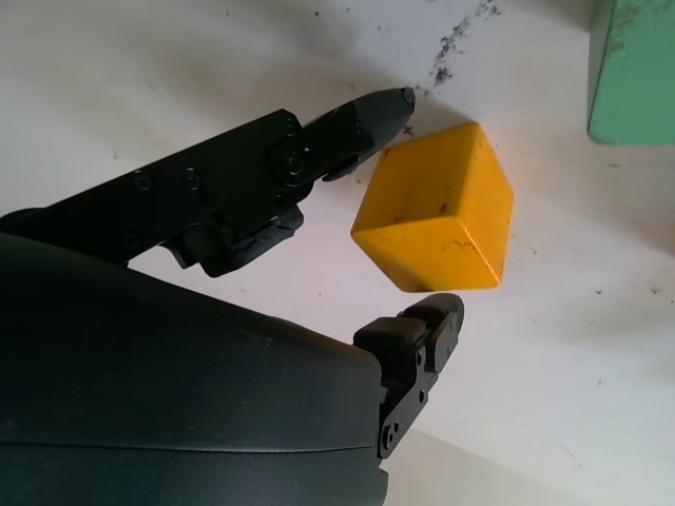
Checking: how far is the yellow block near (438, 212) from my camera right now? A rough figure will do. Reply in plain English.
It's 0.14 m away.
The surface at (468, 194) is how far from the camera? A rough figure will do. Reply in plain English.
Estimated at 0.14 m.
Is the surface at (554, 177) located more distant from the camera compared to the surface at (523, 416)?
No
